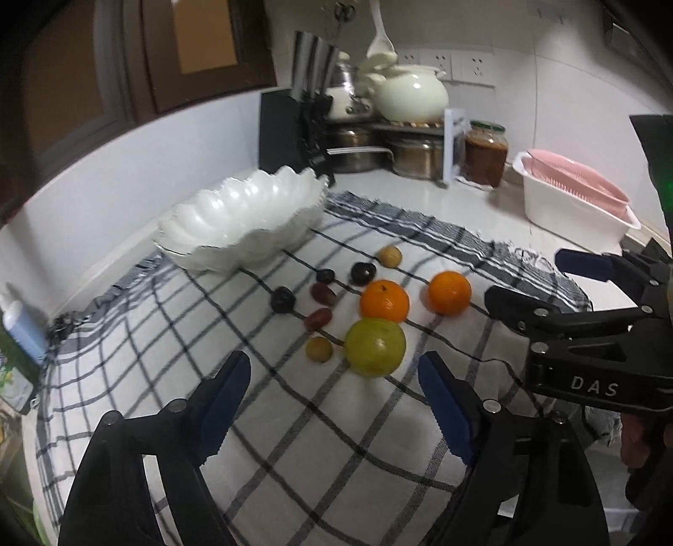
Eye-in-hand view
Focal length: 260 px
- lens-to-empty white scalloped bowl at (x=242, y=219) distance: 17.5 in
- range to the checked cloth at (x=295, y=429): 6.9 in
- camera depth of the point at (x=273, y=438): 6.7 in
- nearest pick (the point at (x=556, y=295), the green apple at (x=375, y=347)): The green apple at (x=375, y=347)
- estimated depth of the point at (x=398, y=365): 7.4 in
